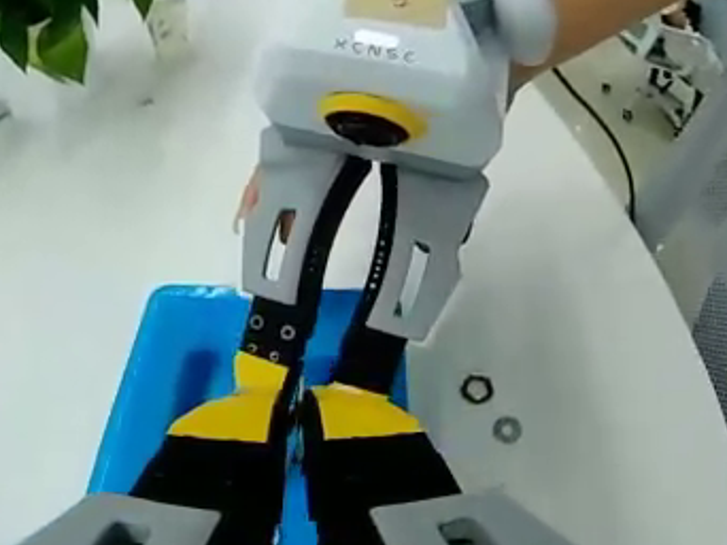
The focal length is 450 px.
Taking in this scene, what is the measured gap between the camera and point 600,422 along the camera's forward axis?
8.79 inches

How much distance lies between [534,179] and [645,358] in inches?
7.57

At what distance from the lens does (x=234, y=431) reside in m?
0.092

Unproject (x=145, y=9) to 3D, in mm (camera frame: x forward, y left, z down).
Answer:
(422, 256, -309)

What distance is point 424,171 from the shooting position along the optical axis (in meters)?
0.155

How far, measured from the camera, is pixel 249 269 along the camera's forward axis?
0.164 meters

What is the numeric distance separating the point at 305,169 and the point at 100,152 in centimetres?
33.7

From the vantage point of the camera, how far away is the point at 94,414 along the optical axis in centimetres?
20.9

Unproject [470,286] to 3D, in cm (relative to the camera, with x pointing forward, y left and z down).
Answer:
(29.3, -7.1, 1.1)

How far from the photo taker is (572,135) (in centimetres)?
43.7

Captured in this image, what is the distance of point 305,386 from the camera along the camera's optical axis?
0.234m

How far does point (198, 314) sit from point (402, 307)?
11.6 centimetres

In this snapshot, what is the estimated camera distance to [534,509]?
192mm

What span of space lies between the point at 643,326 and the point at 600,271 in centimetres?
5.6

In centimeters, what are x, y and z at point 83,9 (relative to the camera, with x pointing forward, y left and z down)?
(32.5, 27.5, -25.5)

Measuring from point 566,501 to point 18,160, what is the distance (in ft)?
1.834

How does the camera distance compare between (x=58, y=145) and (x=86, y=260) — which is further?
(x=58, y=145)

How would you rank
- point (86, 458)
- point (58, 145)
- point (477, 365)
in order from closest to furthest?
point (86, 458) → point (477, 365) → point (58, 145)

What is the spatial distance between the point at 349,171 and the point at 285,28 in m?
0.074

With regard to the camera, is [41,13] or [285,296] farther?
[41,13]

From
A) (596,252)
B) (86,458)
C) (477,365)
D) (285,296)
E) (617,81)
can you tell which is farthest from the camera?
(617,81)

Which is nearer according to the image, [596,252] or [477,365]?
[477,365]

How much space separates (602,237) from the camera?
32.9 cm
